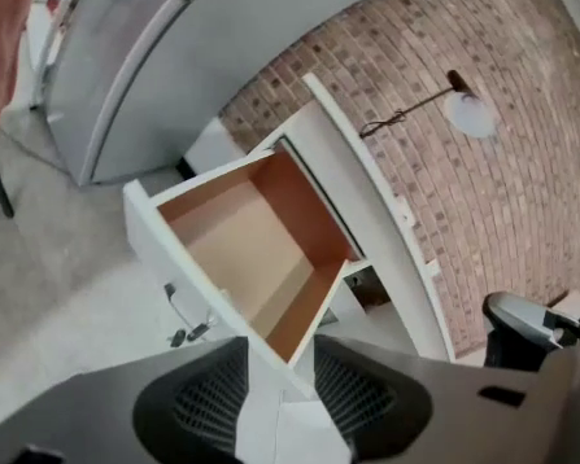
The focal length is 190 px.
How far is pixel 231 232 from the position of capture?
36.9 cm

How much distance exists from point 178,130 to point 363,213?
0.776m

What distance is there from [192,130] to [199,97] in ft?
0.649

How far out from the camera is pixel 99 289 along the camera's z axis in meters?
0.429

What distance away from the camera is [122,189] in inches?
24.66

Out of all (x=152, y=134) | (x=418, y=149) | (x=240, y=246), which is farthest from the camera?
(x=418, y=149)

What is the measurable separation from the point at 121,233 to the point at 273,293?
23.90 inches

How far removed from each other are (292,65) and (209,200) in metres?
0.757

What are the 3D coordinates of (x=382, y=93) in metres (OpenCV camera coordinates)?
(0.375, -0.564, 0.675)

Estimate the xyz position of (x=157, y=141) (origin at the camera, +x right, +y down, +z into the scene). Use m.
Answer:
(-0.512, -0.362, 0.643)

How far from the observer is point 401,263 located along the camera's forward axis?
1.210 feet

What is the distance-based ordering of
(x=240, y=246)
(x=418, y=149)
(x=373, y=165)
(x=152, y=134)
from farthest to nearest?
(x=418, y=149), (x=152, y=134), (x=240, y=246), (x=373, y=165)

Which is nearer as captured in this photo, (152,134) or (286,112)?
(152,134)

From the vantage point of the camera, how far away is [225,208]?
0.376m

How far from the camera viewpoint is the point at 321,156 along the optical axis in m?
0.338

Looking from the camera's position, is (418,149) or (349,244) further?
(418,149)

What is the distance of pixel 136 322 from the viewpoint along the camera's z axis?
18.97 inches

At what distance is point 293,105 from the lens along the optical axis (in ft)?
2.526

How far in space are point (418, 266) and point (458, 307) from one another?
3.592 feet

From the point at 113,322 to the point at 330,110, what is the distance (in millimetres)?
750

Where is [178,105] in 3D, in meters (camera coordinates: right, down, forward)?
(-0.376, -0.442, 0.555)

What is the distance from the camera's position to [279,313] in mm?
370

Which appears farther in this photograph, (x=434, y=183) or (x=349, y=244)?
(x=434, y=183)
